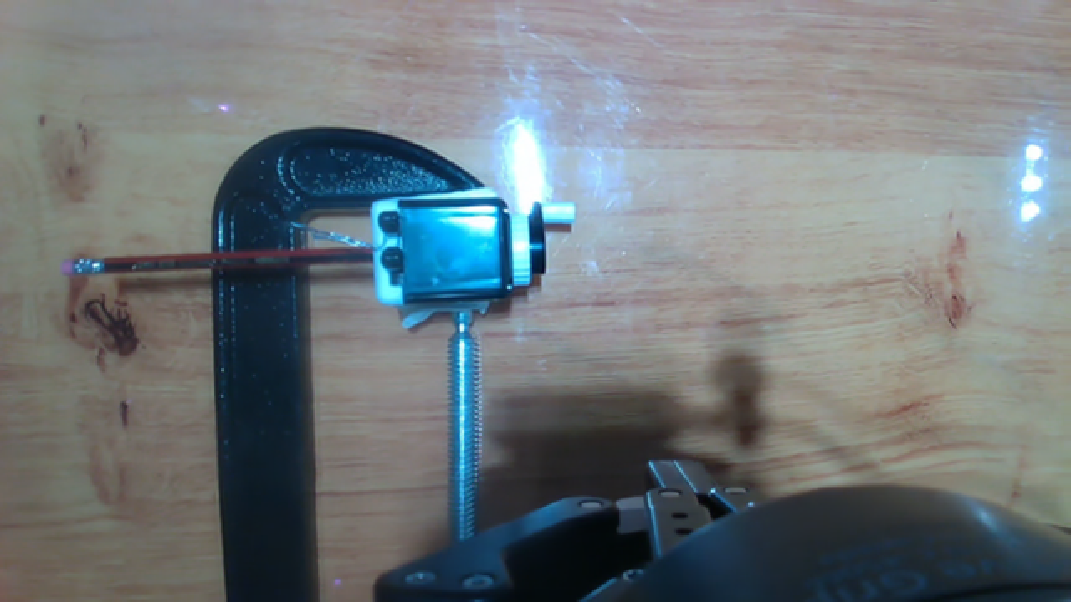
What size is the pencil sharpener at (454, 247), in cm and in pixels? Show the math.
Real span ≈ 7.7 cm
Edges: (374, 251), (545, 243)
Span in the image = √((545 - 374)² + (251 - 243)²) = 171 px
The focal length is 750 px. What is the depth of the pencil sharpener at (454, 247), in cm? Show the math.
Depth = focal length × real span / span in the image = 750 × 7.7 / 171 = 33.8 cm
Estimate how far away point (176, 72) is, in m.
0.395
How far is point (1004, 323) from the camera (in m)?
0.413
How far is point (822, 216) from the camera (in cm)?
40.6
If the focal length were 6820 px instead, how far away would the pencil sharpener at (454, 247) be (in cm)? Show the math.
Depth = focal length × real span / span in the image = 6820 × 7.7 / 171 = 307.1 cm
